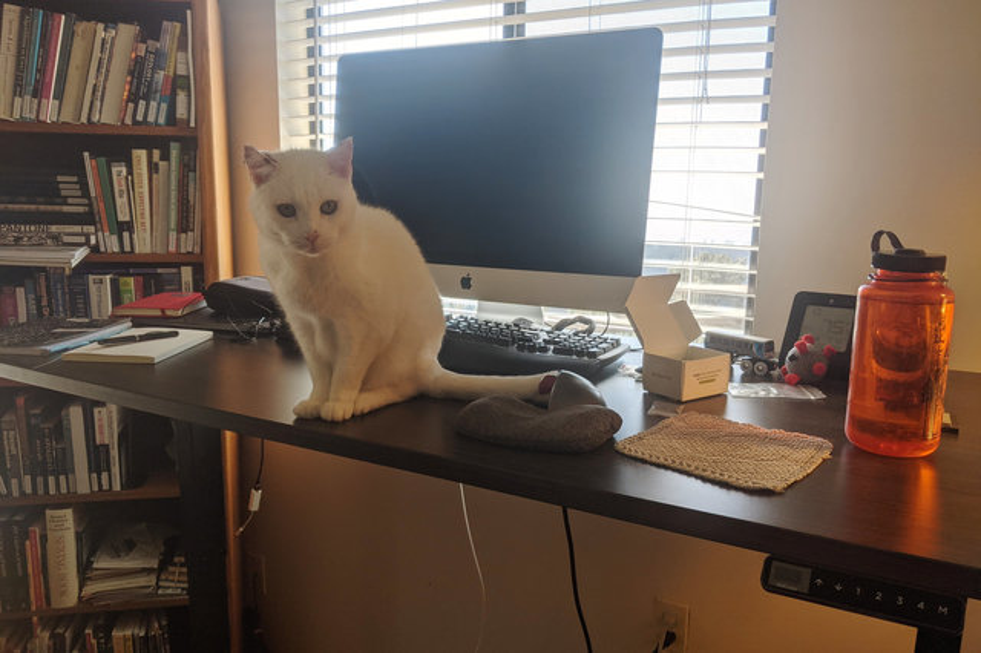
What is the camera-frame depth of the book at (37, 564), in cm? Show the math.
Edges: (34, 521), (38, 609)
Real size across the view ≈ 21.3 cm
Size in pixels = √((38 − 34)² + (609 − 521)²) = 88 px
Focal length ≈ 650 px
Depth = focal length × real size / size in pixels = 650 × 21.3 / 88 = 157.3 cm
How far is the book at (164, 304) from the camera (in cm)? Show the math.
Edges: (115, 307), (205, 307)
Real size across the view ≈ 17.8 cm
Size in pixels = 205 − 115 = 90 px
Depth = focal length × real size / size in pixels = 650 × 17.8 / 90 = 128.6 cm
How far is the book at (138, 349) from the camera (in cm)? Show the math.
Edges: (62, 358), (212, 333)
Real size across the view ≈ 23.2 cm
Size in pixels = √((212 − 62)² + (358 − 333)²) = 152 px
Depth = focal length × real size / size in pixels = 650 × 23.2 / 152 = 99.2 cm
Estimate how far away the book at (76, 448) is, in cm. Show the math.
Edges: (73, 402), (82, 494)
Real size across the view ≈ 21.9 cm
Size in pixels = √((82 − 73)² + (494 − 402)²) = 92 px
Depth = focal length × real size / size in pixels = 650 × 21.9 / 92 = 154.7 cm
